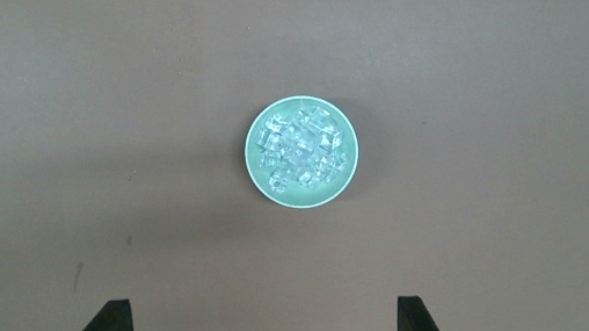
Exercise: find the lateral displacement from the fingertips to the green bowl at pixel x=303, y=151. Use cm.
right 2.5 centimetres
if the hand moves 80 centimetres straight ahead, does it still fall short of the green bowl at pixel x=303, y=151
no
